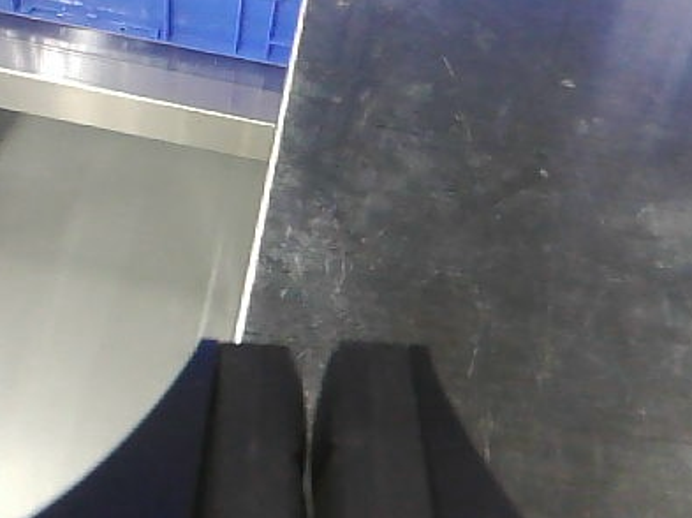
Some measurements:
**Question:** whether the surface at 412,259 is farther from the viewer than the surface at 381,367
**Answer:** Yep.

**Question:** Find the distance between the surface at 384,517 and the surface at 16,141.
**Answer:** Roughly 124.4 centimeters.

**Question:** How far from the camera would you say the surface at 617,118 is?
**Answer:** Roughly 29.7 centimeters.

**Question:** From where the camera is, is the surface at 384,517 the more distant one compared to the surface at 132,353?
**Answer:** Nope.

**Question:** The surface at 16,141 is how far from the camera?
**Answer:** Roughly 122.1 centimeters.

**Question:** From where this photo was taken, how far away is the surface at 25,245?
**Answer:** Roughly 114.9 centimeters.

